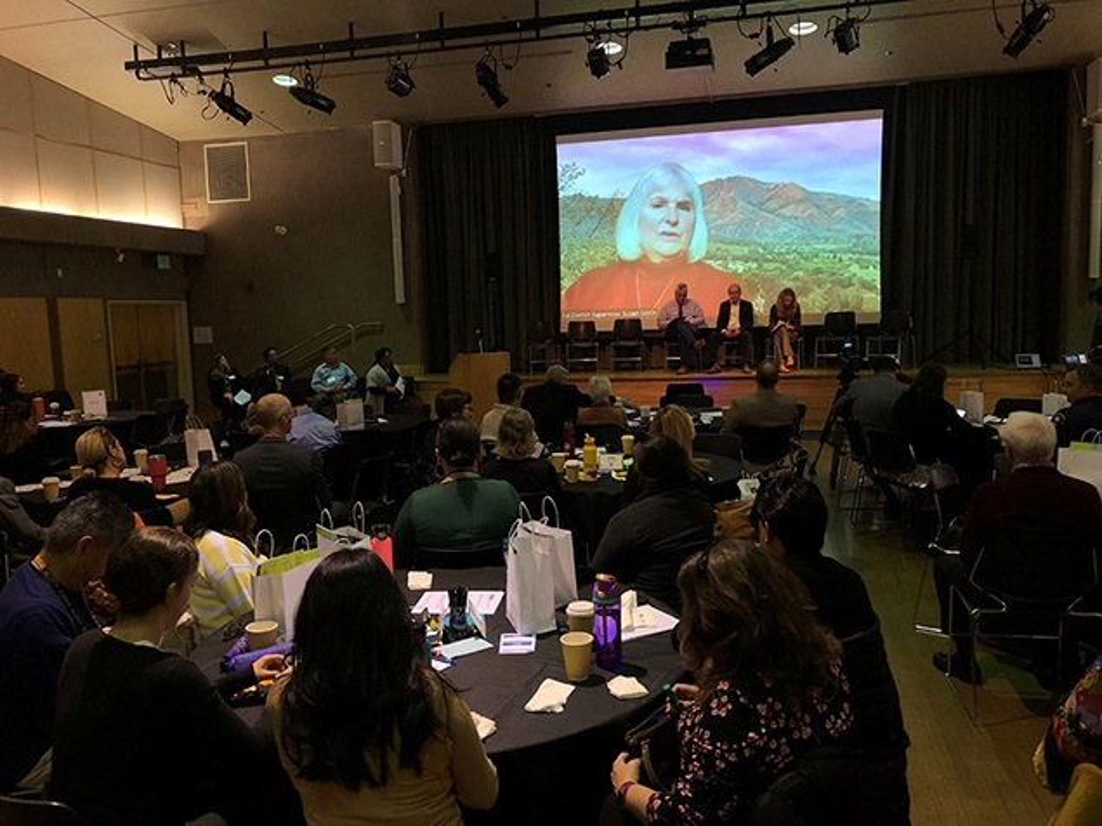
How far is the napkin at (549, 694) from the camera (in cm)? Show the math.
Endpoints: (524, 708), (574, 685)
Physical size ≈ 14.2 cm
Apparent size = sqrt((574 - 524)^2 + (708 - 685)^2) = 55 px
Focal length ≈ 830 px
Depth = focal length * physical size / apparent size = 830 * 14.2 / 55 = 214.3 cm
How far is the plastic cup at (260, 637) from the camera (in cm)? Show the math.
Endpoints: (245, 635), (279, 635)
Physical size ≈ 9.9 cm
Apparent size = 279 - 245 = 34 px
Depth = focal length * physical size / apparent size = 830 * 9.9 / 34 = 241.7 cm
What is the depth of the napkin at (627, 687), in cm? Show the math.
Endpoints: (607, 689), (644, 685)
Physical size ≈ 9.9 cm
Apparent size = sqrt((644 - 607)^2 + (689 - 685)^2) = 37 px
Depth = focal length * physical size / apparent size = 830 * 9.9 / 37 = 222.1 cm
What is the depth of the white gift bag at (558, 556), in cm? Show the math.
Endpoints: (539, 500), (576, 600)
Physical size ≈ 34.2 cm
Apparent size = sqrt((576 - 539)^2 + (600 - 500)^2) = 107 px
Depth = focal length * physical size / apparent size = 830 * 34.2 / 107 = 265.3 cm
